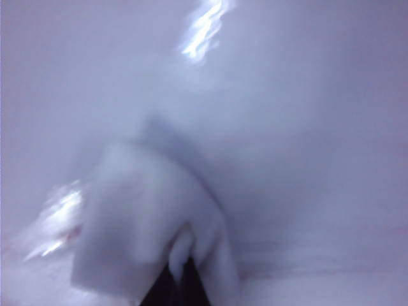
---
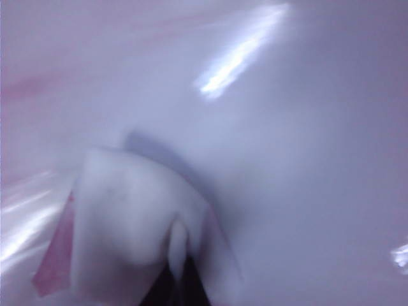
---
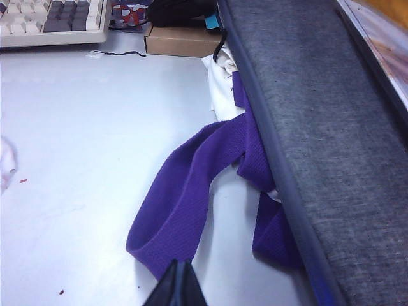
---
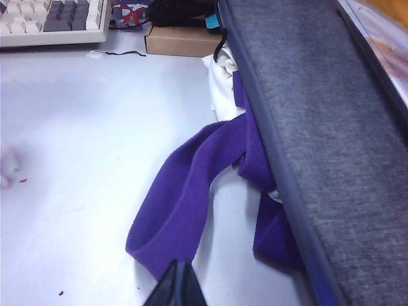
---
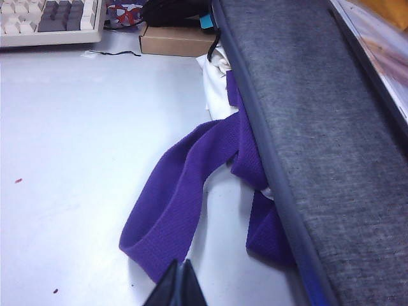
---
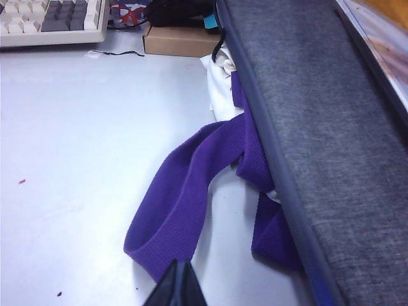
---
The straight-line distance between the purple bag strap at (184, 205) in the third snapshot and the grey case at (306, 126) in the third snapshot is 104 millimeters.
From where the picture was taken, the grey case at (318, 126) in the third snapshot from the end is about 208 millimeters away.
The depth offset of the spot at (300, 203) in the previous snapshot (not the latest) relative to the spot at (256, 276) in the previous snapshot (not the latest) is -52 millimeters.
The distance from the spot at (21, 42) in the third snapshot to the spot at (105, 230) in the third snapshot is 338 millimeters.
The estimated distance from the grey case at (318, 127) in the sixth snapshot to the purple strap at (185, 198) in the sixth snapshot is 109 millimeters.
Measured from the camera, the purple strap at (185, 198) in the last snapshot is 212 millimeters away.
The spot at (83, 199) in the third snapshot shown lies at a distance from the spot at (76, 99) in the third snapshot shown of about 163 millimeters.
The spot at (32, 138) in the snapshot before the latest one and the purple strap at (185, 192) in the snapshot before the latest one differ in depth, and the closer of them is the purple strap at (185, 192) in the snapshot before the latest one.
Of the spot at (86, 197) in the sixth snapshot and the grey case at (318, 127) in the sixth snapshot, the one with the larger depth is the spot at (86, 197) in the sixth snapshot.
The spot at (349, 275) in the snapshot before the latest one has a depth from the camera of 130 millimeters.
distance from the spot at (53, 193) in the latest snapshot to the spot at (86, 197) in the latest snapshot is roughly 28 millimeters
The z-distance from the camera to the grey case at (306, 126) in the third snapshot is 208 millimeters.
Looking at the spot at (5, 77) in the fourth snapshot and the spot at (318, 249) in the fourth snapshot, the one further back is the spot at (5, 77) in the fourth snapshot.
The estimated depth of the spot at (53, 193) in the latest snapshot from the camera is 255 millimeters.
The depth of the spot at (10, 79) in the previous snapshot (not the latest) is 385 millimeters.
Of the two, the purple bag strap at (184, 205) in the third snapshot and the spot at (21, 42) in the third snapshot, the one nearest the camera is the purple bag strap at (184, 205) in the third snapshot.
